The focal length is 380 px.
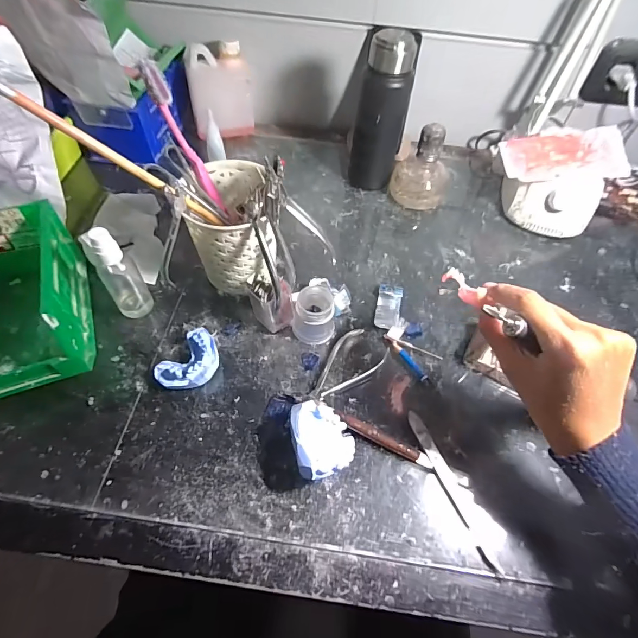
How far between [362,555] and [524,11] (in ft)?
2.860

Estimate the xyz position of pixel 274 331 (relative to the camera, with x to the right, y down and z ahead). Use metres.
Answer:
(-0.048, 0.013, 0.403)

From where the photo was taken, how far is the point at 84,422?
34.2 centimetres

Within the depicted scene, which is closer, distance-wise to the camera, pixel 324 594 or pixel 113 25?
pixel 324 594

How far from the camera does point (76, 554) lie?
0.289 metres

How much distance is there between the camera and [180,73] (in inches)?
21.91

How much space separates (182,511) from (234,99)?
55.4cm

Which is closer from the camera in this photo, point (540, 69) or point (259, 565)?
point (259, 565)

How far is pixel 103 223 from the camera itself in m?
0.461

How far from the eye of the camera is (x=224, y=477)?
32.5cm

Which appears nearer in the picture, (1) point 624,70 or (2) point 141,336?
(2) point 141,336

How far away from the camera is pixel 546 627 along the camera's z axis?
0.924ft

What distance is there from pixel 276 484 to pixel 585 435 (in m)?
0.233

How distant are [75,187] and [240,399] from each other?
43.4 cm

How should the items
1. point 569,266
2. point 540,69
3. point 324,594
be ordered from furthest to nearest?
1. point 540,69
2. point 569,266
3. point 324,594

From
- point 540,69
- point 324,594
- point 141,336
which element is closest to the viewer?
point 324,594

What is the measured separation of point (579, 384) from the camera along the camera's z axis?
0.802 ft

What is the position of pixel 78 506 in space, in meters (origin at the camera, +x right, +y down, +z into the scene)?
(-0.195, 0.151, 0.305)

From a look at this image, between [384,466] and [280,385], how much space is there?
121mm

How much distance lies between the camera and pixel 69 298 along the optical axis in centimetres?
37.4

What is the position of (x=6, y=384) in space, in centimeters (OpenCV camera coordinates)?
(-27.1, 5.7, 32.5)

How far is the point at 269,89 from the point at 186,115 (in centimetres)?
13.6

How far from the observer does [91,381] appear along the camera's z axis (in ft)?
1.181
